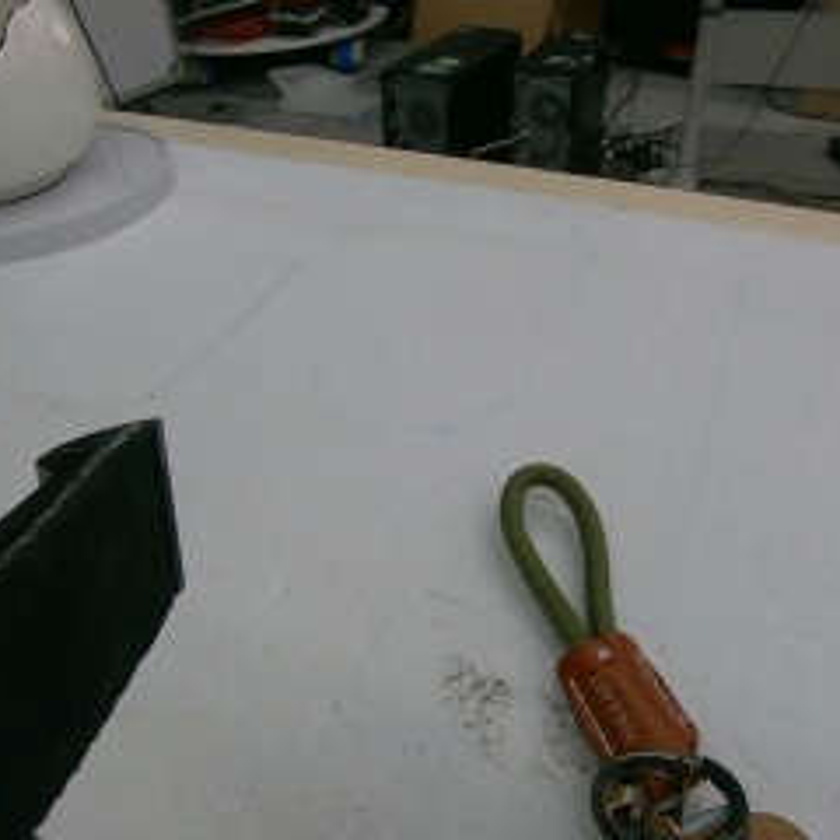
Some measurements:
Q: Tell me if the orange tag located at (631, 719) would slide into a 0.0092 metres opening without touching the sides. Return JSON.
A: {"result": false}
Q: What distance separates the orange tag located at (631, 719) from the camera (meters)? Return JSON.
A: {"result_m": 0.179}
